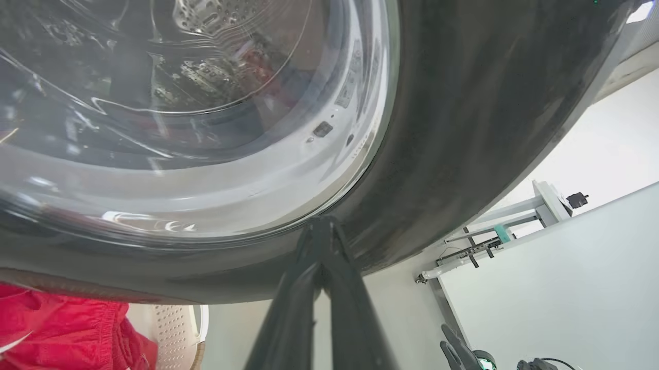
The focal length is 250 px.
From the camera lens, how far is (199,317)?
0.382 metres

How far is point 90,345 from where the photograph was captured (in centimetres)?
30.0

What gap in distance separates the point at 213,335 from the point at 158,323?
0.383ft

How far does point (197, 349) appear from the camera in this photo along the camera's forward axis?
36.5cm

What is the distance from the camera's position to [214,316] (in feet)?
1.707

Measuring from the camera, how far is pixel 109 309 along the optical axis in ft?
1.077

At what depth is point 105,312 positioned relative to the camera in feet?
1.064

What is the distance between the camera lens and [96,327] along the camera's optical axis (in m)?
0.311

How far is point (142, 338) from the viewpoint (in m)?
0.393

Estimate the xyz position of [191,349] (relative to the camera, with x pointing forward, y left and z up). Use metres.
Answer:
(0.371, 0.207, -0.257)

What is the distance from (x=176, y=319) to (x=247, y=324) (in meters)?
0.195

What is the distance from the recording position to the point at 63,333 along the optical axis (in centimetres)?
28.7

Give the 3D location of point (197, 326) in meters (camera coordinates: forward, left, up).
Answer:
(0.380, 0.202, -0.226)

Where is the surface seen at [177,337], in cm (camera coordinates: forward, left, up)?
(39.7, 24.5, -25.5)
